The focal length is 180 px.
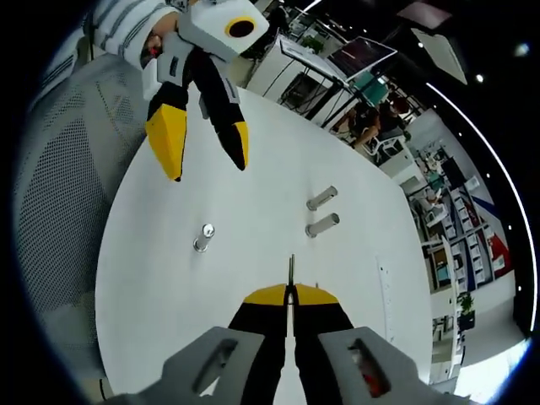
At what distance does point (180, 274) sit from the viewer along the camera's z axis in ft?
0.589

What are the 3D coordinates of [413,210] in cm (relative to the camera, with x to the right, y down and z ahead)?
(302.6, 9.7, 327.9)

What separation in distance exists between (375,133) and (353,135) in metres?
0.331

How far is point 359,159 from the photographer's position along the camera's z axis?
2.181 feet

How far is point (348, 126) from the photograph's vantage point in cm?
205.1

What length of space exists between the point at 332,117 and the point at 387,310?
1814 millimetres

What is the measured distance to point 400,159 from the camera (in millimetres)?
2711

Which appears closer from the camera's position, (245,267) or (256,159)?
(245,267)

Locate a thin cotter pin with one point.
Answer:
(293, 268)

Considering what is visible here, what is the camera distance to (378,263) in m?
0.418

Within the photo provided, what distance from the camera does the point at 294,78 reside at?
153.9 centimetres

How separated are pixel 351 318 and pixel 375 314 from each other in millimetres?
105

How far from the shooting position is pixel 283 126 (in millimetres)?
449

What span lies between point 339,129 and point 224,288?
2412mm

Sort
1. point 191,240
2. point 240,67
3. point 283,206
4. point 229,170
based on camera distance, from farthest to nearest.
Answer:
1. point 240,67
2. point 283,206
3. point 229,170
4. point 191,240

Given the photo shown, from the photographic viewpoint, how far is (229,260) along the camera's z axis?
0.225m

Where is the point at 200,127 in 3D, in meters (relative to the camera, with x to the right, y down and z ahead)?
(-0.157, -0.151, 0.294)

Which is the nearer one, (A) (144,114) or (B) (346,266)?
(A) (144,114)
